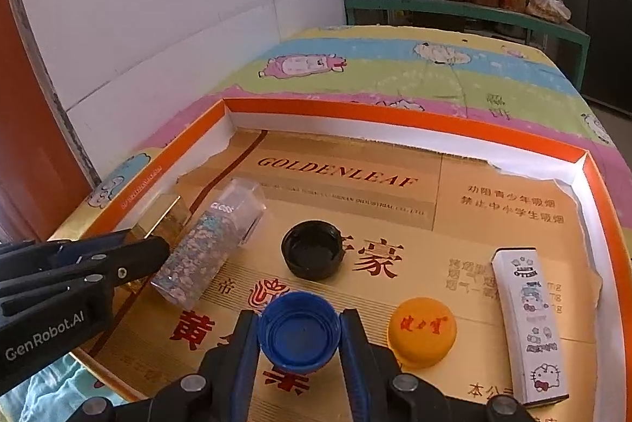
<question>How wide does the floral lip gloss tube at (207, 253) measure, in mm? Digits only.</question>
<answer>25</answer>
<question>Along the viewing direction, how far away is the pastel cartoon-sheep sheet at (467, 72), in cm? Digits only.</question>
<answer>35.0</answer>
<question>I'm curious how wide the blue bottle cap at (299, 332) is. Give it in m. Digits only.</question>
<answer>0.030</answer>
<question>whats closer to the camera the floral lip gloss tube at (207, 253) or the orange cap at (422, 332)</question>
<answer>orange cap</answer>
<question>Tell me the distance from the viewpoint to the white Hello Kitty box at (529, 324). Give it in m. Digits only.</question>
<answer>0.117</answer>
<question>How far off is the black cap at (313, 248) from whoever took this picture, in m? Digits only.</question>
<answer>0.168</answer>
